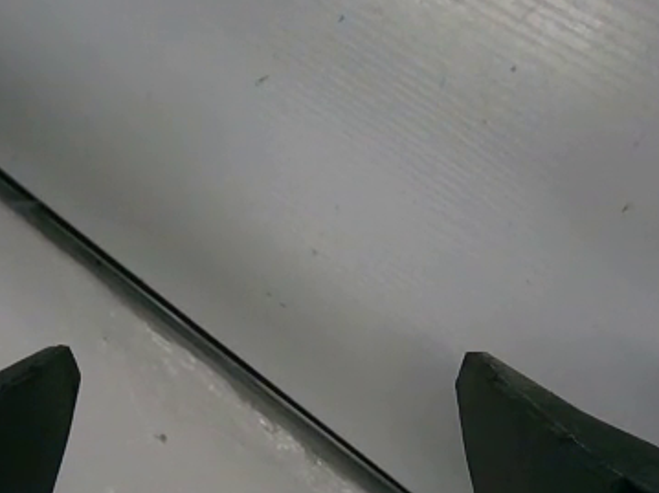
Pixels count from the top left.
- For my depth test, please say which of point 454,160 and point 138,222 is the farther object.
= point 138,222
- How far is point 292,268 from me, looking through this camera? [millimeters] Number only.
= 299
- Distance, point 292,268 to point 171,147? [millimeters] Number only.
= 78
- What's the depth to point 322,295? [millimeters] Number only.
= 294
- Point 138,222 and point 322,295: distance? [millimeters] Number only.
= 98
- how far away is point 30,466 from the camera in this shot
[millimeters] Number only.
= 122
- Distance of point 171,147 from the lens? [millimeters] Number only.
= 317
